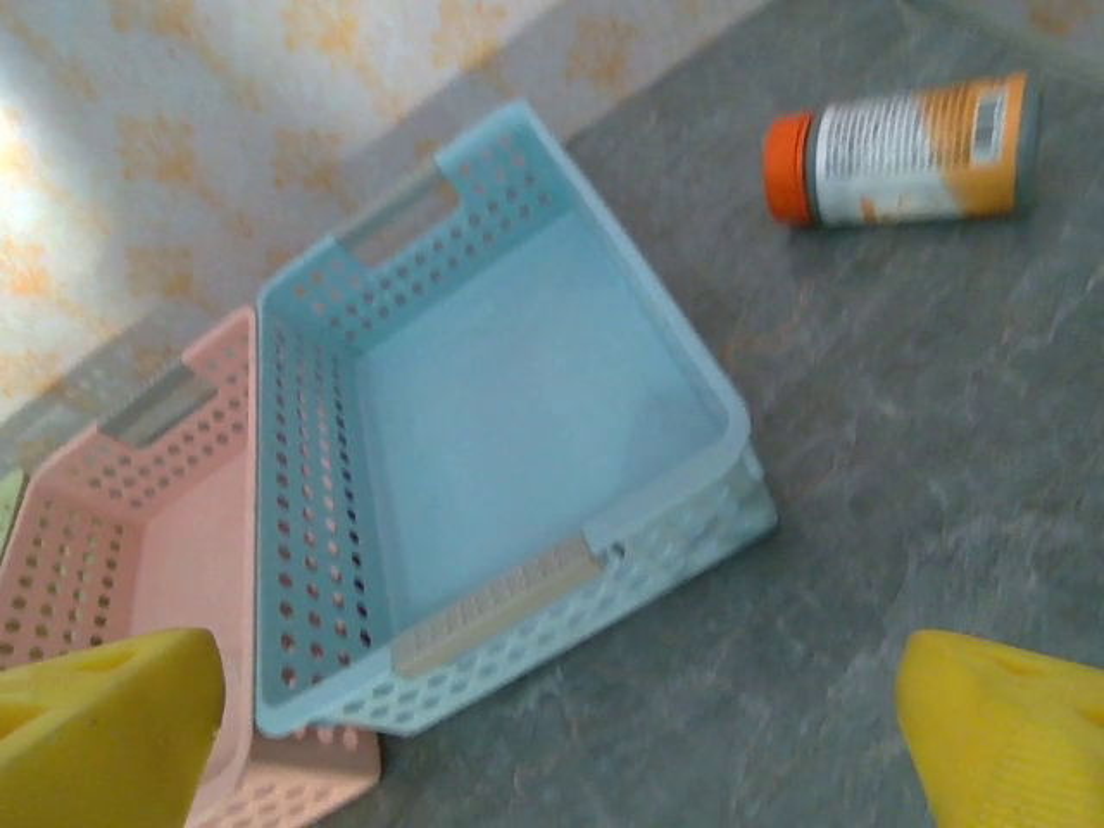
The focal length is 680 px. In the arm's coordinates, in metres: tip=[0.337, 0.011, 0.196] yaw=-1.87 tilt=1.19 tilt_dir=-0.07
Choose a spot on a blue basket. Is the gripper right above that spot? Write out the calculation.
Blue basket: at (508, 452)
Spot straight below the gripper: (837, 818)
Error right in the image ≈ -0.128 m
Error up in the image ≈ 0.179 m
Image right, in the arm's axes = (cos(yaw), sin(yaw)) = (cos(-1.87), sin(-1.87)) = (-0.295, -0.956)
Image up, in the arm's axes = (-sin(yaw), cos(yaw)) = (0.956, -0.295)
Move = error right × image right + error up × image up = -0.128 × (-0.295, -0.956) + 0.179 × (0.956, -0.295) = (0.209, 0.070) m
New position = tip + move = (0.337, 0.011) + (0.209, 0.070) = (0.546, 0.081) m
Length of the move = √(0.209² + 0.070²) = 0.220 m
Lined up (within 0.02 m)? 0.220 ≥ 0.02, so no
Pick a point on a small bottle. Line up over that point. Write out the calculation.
Small bottle: at (937, 154)
Spot straight below the gripper: (837, 818)
Error right in the image ≈ 0.109 m
Error up in the image ≈ 0.227 m
Image right, in the arm's axes = (cos(yaw), sin(yaw)) = (cos(-1.87), sin(-1.87)) = (-0.295, -0.956)
Image up, in the arm's axes = (-sin(yaw), cos(yaw)) = (0.956, -0.295)
Move = error right × image right + error up × image up = 0.109 × (-0.295, -0.956) + 0.227 × (0.956, -0.295) = (0.185, -0.171) m
New position = tip + move = (0.337, 0.011) + (0.185, -0.171) = (0.522, -0.160) m
Length of the move = √(0.185² + (-0.171)²) = 0.252 m
Already lined up (within 0.02 m)? 0.252 ≥ 0.02, so no
